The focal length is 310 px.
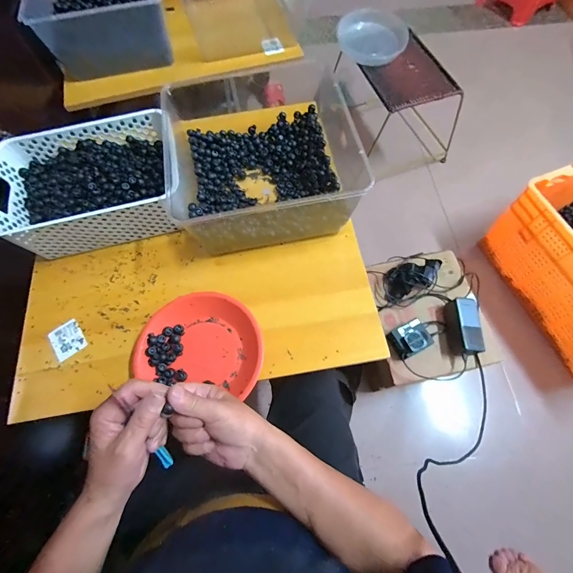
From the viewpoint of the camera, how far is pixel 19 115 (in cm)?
61.6

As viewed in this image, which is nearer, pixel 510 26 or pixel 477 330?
pixel 477 330

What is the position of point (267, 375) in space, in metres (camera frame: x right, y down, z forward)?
(-0.030, 0.139, 0.488)

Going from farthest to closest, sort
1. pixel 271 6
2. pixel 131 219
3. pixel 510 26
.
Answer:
1. pixel 510 26
2. pixel 271 6
3. pixel 131 219

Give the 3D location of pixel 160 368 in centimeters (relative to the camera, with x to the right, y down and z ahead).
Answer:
(-19.6, 12.8, 48.8)

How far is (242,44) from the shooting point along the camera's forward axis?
903 millimetres

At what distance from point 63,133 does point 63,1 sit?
1.600 feet

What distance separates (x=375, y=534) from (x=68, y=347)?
0.516 metres

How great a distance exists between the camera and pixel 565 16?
5.425ft

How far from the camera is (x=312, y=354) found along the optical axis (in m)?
0.500

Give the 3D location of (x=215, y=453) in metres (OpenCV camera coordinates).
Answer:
(-0.081, 0.190, 0.354)

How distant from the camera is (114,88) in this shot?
0.767m

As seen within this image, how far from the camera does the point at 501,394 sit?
3.042 ft

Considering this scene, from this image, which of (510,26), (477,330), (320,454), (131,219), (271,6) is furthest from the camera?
(510,26)

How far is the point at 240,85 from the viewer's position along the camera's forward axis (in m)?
1.357

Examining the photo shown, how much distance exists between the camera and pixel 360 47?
1046 mm

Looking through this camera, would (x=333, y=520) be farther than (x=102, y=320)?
No

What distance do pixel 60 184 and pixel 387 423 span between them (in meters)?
0.965

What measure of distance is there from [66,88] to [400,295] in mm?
959

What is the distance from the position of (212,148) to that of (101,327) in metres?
0.389

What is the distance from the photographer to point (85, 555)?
0.312m

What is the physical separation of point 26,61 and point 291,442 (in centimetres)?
85.0

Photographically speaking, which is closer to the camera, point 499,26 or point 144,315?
point 144,315
